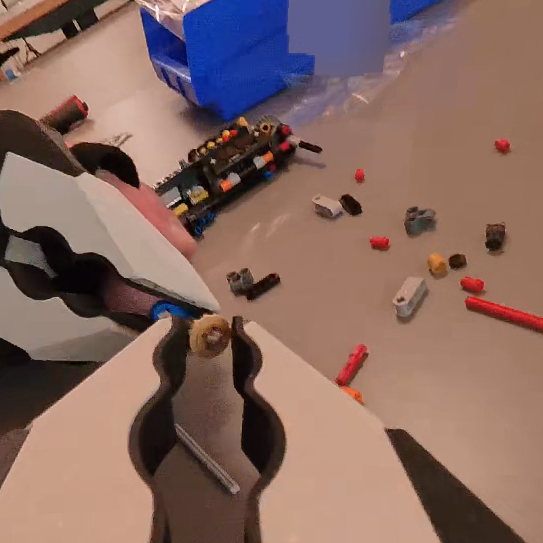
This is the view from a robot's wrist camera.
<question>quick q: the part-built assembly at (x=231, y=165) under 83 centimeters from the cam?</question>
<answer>Yes.</answer>
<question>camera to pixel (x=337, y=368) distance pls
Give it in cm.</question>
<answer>26 centimeters.</answer>
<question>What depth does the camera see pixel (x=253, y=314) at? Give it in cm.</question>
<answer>32 centimeters.</answer>
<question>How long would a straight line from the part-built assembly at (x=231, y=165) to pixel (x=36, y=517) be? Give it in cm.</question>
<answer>38 centimeters.</answer>
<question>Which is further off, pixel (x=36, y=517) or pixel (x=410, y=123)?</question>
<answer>Pixel (x=410, y=123).</answer>
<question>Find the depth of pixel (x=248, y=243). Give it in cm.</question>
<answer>38 centimeters.</answer>
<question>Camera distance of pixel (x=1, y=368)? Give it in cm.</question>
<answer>37 centimeters.</answer>
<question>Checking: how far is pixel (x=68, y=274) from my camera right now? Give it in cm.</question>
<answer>21 centimeters.</answer>
